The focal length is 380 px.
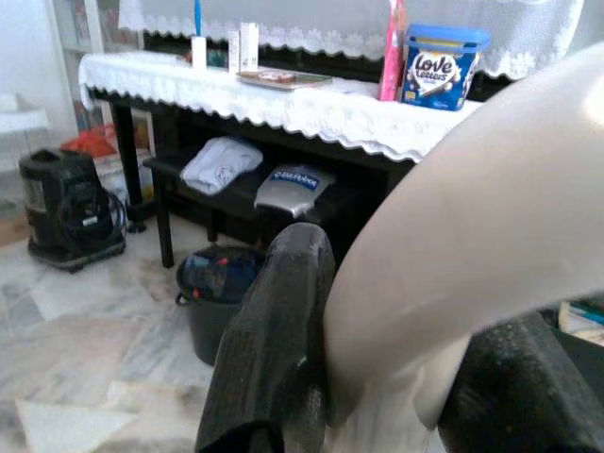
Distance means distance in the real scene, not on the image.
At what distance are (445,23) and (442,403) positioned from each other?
3.753 feet

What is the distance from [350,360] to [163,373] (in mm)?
1136

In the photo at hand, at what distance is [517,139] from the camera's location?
57 mm

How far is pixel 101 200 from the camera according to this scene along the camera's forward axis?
1.34m

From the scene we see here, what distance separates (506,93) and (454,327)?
41 mm

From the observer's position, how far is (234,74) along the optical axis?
1.16m

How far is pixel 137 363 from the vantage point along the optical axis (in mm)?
1060

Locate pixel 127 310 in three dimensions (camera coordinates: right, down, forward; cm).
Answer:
(-57.7, 30.1, 123.2)

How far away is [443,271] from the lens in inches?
2.44

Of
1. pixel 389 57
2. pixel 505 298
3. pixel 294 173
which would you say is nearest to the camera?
pixel 505 298

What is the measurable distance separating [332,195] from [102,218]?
0.86 metres

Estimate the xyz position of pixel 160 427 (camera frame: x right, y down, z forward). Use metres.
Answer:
(-0.349, 0.514, 0.916)

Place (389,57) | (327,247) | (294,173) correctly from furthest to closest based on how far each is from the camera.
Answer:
(294,173) → (389,57) → (327,247)

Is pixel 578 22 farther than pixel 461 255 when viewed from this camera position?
Yes

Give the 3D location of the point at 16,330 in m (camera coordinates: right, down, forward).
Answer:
(-0.848, 0.333, 1.107)

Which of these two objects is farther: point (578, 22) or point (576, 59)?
point (578, 22)

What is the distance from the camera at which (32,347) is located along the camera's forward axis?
1062 millimetres

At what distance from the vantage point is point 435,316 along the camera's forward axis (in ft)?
0.21

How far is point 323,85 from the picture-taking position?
1.06 meters

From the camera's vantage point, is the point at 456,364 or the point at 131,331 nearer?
the point at 456,364

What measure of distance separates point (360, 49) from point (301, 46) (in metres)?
0.20

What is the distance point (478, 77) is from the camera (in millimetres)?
1056

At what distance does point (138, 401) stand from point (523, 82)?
3.698 ft
